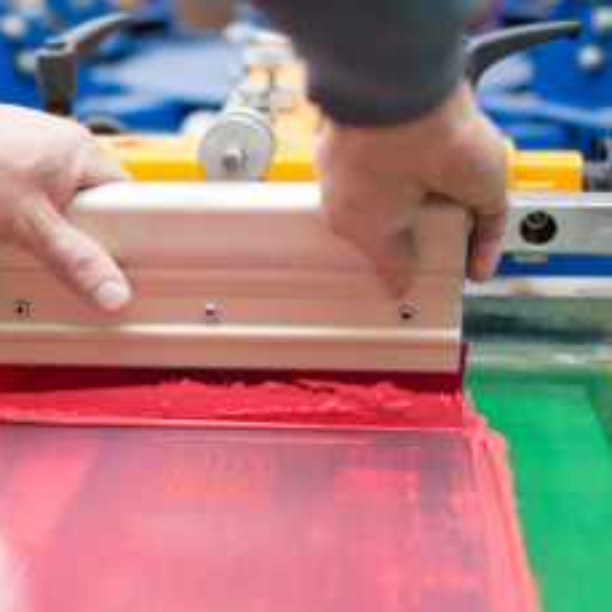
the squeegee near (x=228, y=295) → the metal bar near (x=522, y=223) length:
225 mm.
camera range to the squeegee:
1169 mm.
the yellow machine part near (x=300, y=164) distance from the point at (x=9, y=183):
318 mm.
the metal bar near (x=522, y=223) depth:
1239 mm.
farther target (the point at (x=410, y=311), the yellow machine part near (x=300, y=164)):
The yellow machine part near (x=300, y=164).
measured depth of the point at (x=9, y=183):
1098 mm.
